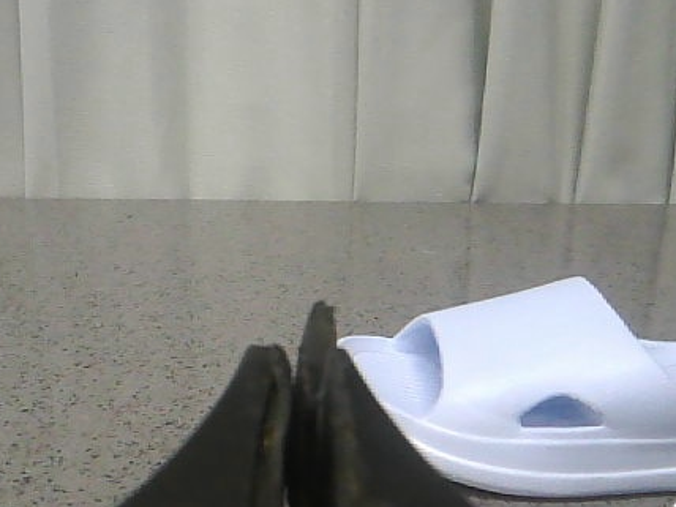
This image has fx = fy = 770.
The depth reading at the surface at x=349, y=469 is eight centimetres.
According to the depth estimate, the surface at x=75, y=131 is seventy-two centimetres from the camera.
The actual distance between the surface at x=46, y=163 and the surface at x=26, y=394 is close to forty-two centimetres.
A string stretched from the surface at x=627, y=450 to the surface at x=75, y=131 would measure fifty-eight centimetres.
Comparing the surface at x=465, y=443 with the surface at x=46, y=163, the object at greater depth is the surface at x=46, y=163.
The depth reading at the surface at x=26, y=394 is thirty-seven centimetres.
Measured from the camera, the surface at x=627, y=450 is thirty centimetres away.
